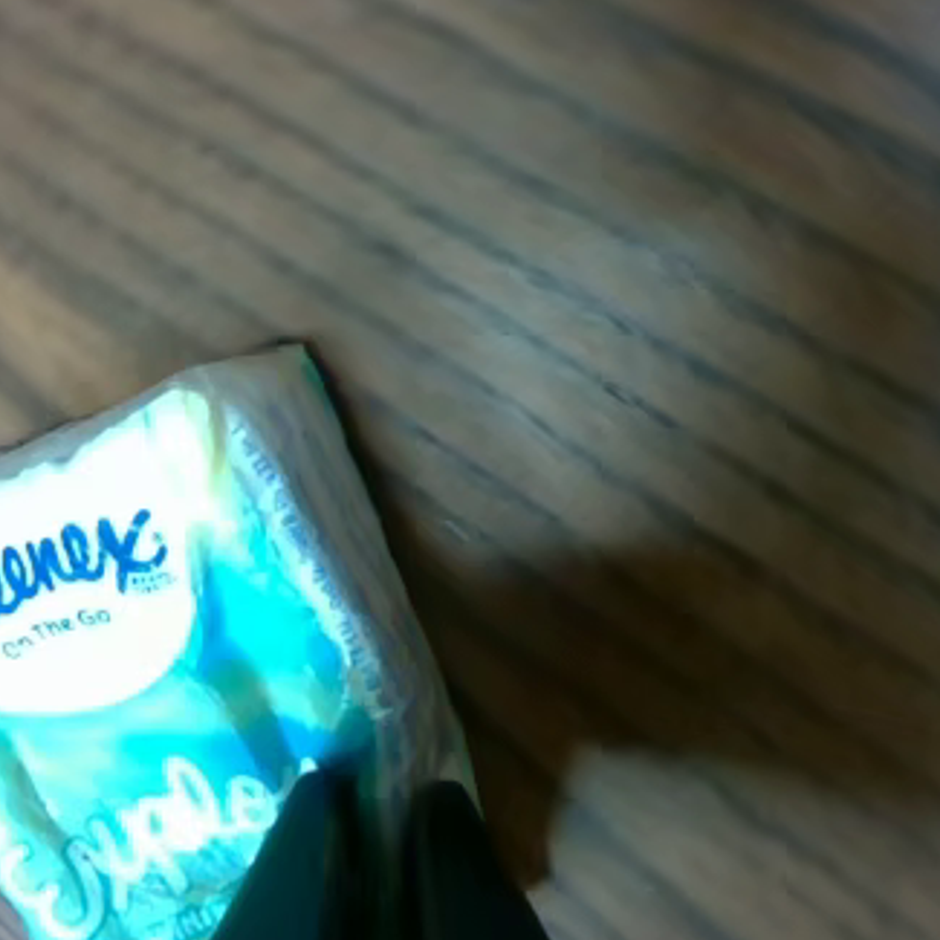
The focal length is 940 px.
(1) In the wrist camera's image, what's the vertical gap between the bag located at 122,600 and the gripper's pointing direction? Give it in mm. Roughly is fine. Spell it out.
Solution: up twenty-two millimetres
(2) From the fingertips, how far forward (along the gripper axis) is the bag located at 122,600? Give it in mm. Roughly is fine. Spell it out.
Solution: seven millimetres
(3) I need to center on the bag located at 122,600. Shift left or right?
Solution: left
